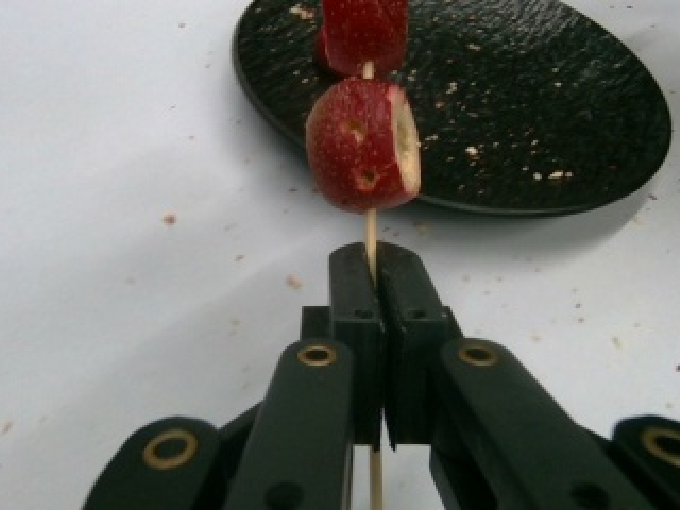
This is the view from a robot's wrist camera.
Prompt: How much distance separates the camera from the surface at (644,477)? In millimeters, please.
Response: 54mm

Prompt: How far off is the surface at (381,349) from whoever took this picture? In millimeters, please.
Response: 80mm

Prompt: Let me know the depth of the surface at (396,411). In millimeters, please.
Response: 79mm

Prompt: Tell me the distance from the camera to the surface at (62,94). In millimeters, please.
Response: 210mm

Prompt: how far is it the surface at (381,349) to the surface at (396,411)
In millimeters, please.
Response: 11mm

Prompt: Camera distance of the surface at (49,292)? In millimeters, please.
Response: 150mm

